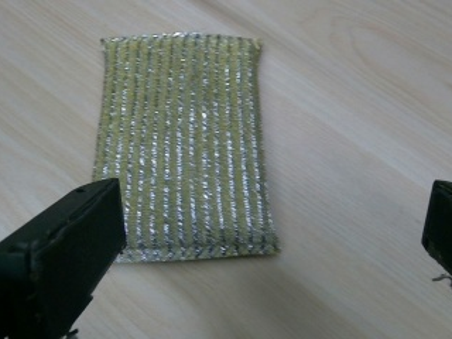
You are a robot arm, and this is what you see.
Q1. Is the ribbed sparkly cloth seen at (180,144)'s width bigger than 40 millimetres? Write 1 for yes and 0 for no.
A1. 1

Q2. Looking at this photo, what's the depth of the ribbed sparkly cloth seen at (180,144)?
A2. 162 millimetres.

